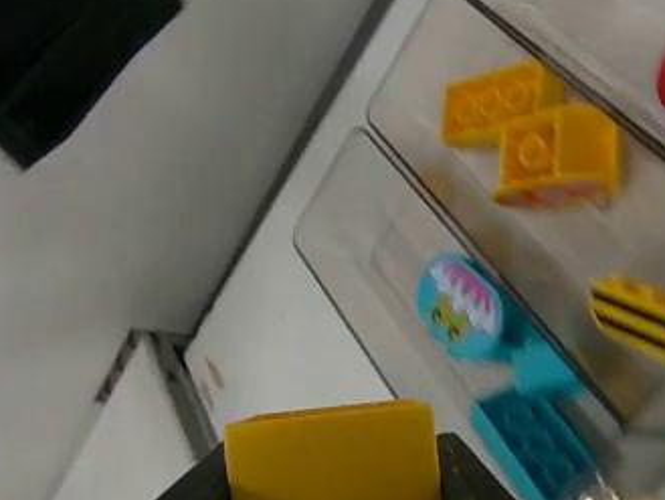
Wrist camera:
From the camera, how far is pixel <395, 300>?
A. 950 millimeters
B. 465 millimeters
B
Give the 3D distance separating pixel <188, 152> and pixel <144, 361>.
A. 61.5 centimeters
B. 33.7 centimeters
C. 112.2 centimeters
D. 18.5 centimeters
D
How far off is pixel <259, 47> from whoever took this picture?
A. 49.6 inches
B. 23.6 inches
B
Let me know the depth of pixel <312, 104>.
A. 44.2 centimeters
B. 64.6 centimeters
B
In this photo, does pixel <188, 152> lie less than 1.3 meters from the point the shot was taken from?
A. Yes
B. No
A
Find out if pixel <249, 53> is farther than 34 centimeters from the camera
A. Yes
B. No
A
